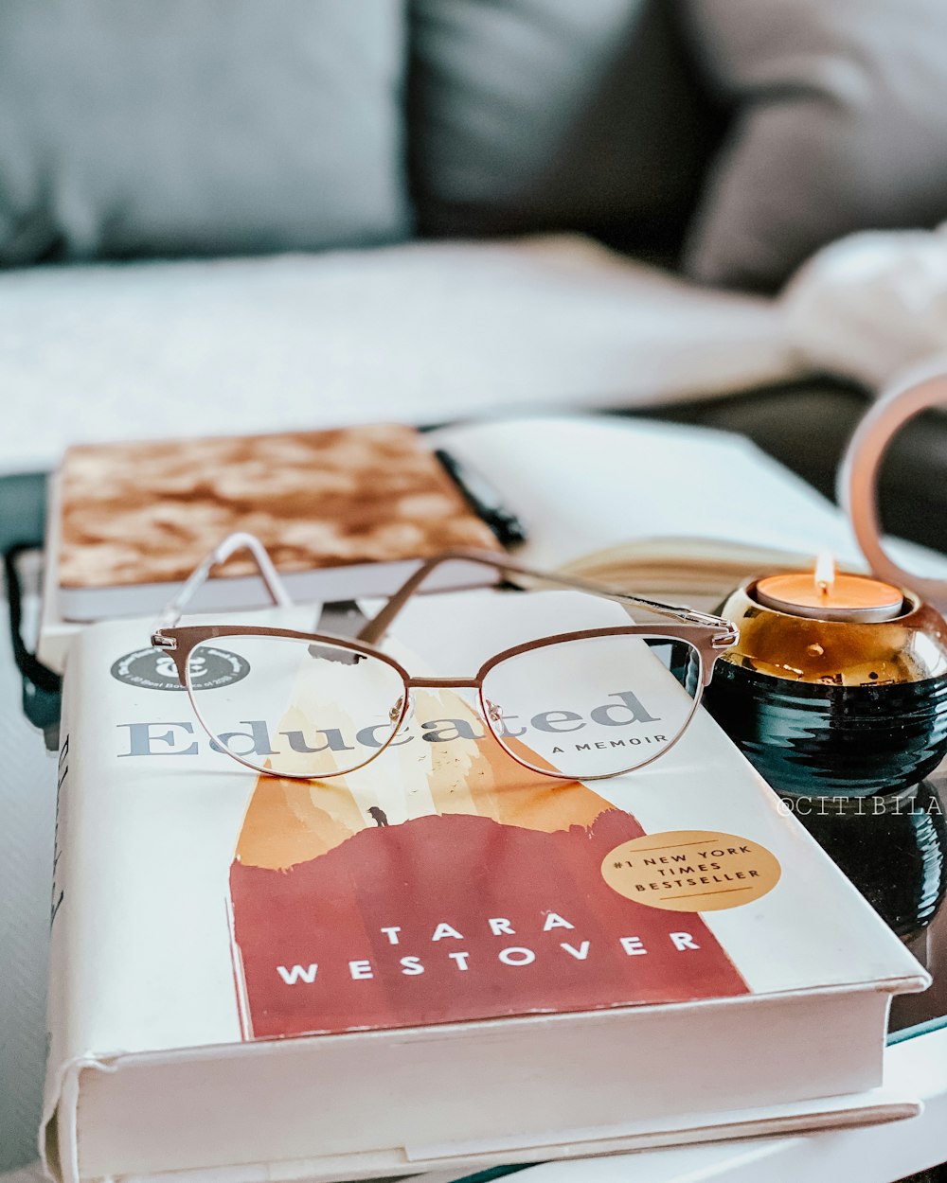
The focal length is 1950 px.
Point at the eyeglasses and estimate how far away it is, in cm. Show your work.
Location: (374, 690)
Edges: (180, 676), (701, 685)
Apparent size = √((701 − 180)² + (685 − 676)²) = 521 px
Physical size ≈ 12.7 cm
Distance = focal length × physical size / apparent size = 1950 × 12.7 / 521 = 47.5 cm
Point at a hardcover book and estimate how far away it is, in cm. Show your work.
Location: (266, 495)
Edges: (50, 530), (462, 502)
Apparent size = √((462 − 50)² + (530 − 502)²) = 413 px
Physical size ≈ 13.5 cm
Distance = focal length × physical size / apparent size = 1950 × 13.5 / 413 = 63.7 cm
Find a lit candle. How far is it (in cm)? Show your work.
Location: (830, 595)
Edges: (757, 588), (903, 602)
Apparent size = √((903 − 757)² + (602 − 588)²) = 147 px
Physical size ≈ 3.7 cm
Distance = focal length × physical size / apparent size = 1950 × 3.7 / 147 = 49.1 cm
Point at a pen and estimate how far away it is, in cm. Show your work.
Location: (483, 500)
Edges: (438, 449), (520, 542)
Apparent size = √((520 − 438)² + (542 − 449)²) = 124 px
Physical size ≈ 4.2 cm
Distance = focal length × physical size / apparent size = 1950 × 4.2 / 124 = 66.0 cm
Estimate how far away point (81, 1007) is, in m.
0.378
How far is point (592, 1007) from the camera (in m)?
0.382
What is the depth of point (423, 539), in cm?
61.5
